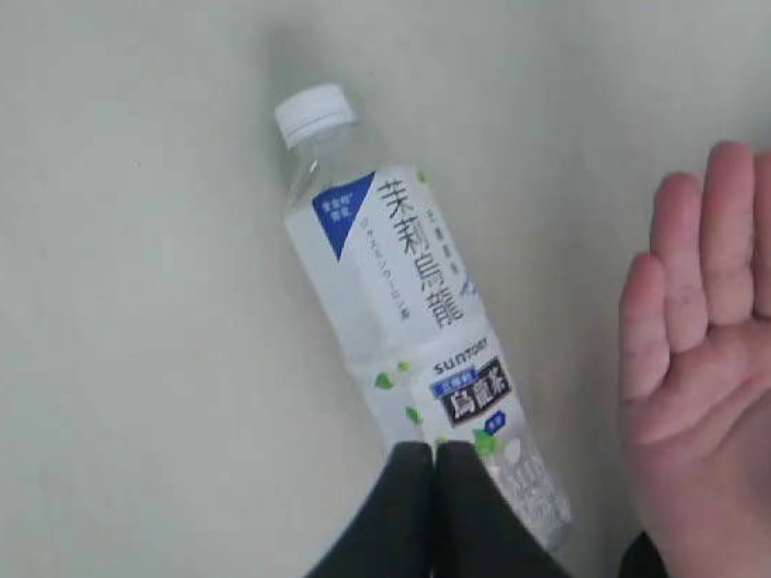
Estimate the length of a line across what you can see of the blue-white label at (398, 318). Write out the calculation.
Real span ≈ 5.8 cm
Edge pixels: (343, 343), (473, 285)
Apparent span = √((473 - 343)² + (343 - 285)²) = 142 px
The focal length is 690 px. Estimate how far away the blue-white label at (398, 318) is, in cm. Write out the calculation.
Distance = focal length · real span / apparent span = 690 · 5.8 / 142 = 28.2 cm
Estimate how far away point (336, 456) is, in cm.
33.6
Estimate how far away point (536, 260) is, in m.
0.350
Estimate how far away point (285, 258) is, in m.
0.324
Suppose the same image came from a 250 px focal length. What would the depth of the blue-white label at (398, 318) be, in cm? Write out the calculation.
Distance = focal length · real span / apparent span = 250 · 5.8 / 142 = 10.2 cm
